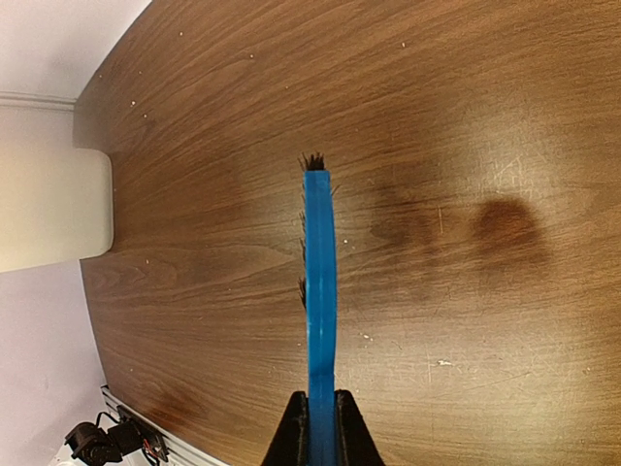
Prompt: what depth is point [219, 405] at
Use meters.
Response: 0.345

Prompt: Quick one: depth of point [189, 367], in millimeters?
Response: 372

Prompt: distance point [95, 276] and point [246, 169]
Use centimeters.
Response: 48.0

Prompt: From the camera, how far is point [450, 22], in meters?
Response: 0.179

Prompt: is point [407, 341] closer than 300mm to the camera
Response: Yes.

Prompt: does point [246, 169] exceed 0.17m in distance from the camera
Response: Yes.

